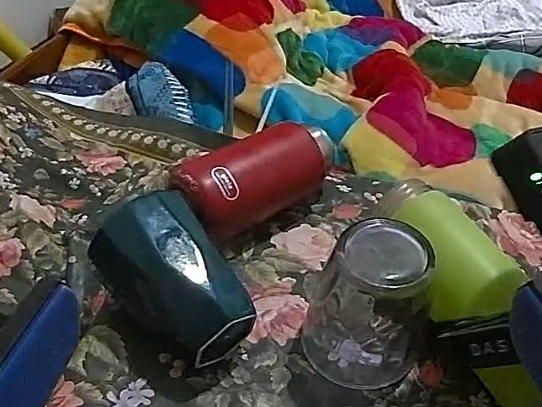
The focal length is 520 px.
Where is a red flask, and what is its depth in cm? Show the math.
Position in the image: (244, 182)
Edges: (241, 140), (275, 213)
Size in pixels = √((275 − 241)² + (213 − 140)²) = 81 px
True size ≈ 5.6 cm
Depth = focal length × true size ÷ size in pixels = 520 × 5.6 ÷ 81 = 36.0 cm
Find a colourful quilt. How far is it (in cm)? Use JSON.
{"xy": [295, 30], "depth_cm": 86.8}
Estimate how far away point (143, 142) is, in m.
0.590
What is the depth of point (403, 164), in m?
0.603
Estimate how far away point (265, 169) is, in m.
0.357
